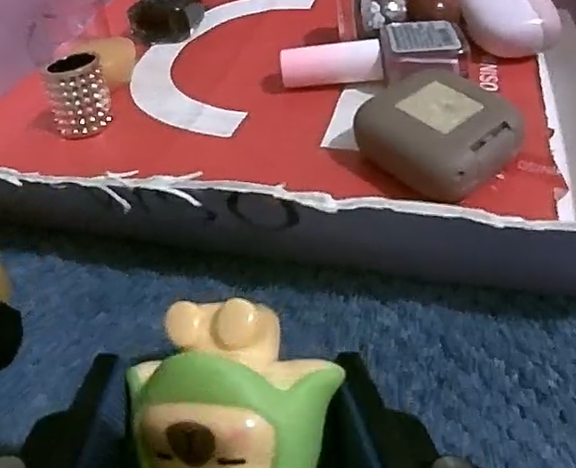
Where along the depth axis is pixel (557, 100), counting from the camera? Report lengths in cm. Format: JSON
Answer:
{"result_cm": 20.6}
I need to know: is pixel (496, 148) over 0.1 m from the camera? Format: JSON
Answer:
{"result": true}
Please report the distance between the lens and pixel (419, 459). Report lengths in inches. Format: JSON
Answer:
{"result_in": 3.2}
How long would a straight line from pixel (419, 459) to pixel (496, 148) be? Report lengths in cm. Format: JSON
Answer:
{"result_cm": 11.0}
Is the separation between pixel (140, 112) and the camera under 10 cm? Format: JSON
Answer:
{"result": false}
